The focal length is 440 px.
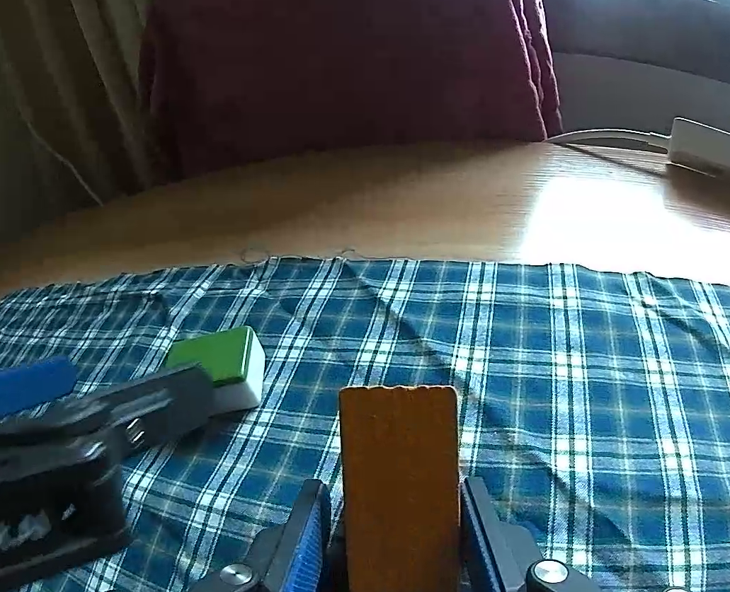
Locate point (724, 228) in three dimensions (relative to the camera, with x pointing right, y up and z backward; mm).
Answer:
(228, 57, -210)

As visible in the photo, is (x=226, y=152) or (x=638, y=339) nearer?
(x=638, y=339)

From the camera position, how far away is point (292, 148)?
17.20 inches

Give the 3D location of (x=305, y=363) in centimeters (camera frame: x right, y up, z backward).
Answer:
(-2.4, -2.7, -17.6)

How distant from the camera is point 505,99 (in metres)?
0.333

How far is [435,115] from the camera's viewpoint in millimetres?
363

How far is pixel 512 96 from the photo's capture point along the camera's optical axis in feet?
1.082

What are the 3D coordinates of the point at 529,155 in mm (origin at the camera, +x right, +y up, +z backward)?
(126, 116, -316)

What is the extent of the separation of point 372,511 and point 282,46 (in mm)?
426

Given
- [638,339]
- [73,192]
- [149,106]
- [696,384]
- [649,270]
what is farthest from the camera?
[73,192]

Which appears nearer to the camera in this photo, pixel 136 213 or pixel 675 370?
pixel 675 370

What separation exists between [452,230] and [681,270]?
0.128 meters

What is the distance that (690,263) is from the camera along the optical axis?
0.615 feet

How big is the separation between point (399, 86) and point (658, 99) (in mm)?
342

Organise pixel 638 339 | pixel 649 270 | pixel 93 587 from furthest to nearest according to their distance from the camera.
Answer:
pixel 649 270 → pixel 638 339 → pixel 93 587

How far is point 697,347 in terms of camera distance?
0.144 metres

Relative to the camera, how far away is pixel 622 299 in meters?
0.174

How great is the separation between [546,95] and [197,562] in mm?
414

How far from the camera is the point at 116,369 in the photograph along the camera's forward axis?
7.84 inches

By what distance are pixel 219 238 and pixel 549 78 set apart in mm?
310

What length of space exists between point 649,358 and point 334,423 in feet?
0.412

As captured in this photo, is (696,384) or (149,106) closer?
(696,384)

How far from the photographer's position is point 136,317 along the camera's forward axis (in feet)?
0.755
